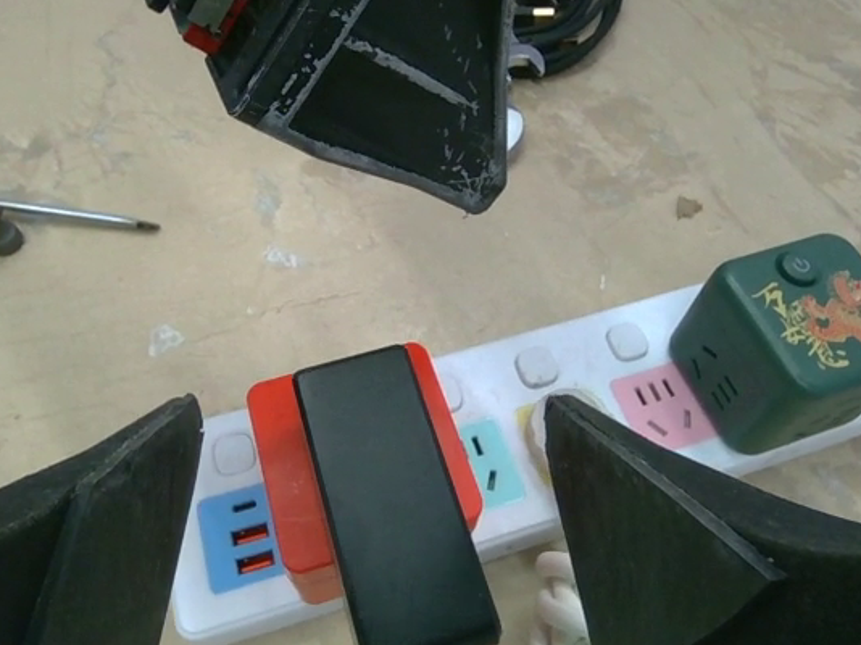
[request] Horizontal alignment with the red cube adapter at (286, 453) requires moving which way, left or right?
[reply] left
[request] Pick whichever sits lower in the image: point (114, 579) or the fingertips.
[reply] point (114, 579)
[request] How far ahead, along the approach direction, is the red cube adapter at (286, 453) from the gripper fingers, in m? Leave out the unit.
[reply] 0.020
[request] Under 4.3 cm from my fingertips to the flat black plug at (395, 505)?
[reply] yep
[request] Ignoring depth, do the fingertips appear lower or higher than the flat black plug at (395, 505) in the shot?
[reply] higher
